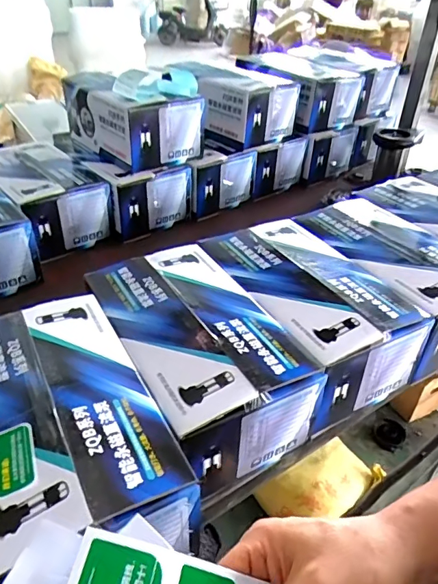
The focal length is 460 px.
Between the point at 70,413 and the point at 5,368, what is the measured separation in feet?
0.442

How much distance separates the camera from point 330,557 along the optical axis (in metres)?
0.266

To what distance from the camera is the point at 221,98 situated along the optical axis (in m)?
1.255

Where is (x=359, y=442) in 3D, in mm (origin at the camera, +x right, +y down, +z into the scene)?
(499, 536, 1618)

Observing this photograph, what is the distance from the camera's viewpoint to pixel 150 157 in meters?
1.152

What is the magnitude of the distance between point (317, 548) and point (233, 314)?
1.543 feet

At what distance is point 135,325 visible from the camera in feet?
2.306

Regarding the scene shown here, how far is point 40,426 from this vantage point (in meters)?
0.537

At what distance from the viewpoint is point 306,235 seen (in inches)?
37.00

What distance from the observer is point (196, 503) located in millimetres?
519

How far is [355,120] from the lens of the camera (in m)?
1.534

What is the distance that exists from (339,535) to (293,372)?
345 mm

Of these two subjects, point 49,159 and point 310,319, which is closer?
point 310,319

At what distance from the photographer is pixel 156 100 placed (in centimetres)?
109.6

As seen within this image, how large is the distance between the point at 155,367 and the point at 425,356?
49.2 cm

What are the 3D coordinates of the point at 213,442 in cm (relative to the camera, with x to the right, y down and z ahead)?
(-0.7, 19.4, 58.8)

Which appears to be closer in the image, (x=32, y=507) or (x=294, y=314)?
(x=32, y=507)

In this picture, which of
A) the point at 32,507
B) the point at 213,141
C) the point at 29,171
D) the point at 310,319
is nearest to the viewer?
the point at 32,507

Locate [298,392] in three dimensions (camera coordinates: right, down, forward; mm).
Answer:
(109, 137, 623)

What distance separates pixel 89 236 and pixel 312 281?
0.633 m

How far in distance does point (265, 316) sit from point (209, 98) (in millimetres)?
829

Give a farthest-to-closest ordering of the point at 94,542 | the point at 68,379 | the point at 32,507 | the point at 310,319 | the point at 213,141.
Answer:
1. the point at 213,141
2. the point at 310,319
3. the point at 68,379
4. the point at 32,507
5. the point at 94,542
